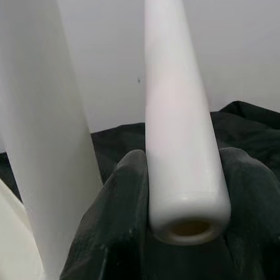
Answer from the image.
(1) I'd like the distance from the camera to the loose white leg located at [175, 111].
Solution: 9.4 cm
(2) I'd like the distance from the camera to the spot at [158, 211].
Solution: 7.3 cm
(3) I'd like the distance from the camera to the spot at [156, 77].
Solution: 11.6 cm
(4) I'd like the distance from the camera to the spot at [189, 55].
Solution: 12.6 cm
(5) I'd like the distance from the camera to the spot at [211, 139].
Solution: 8.7 cm
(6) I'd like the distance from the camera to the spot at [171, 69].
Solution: 11.5 cm
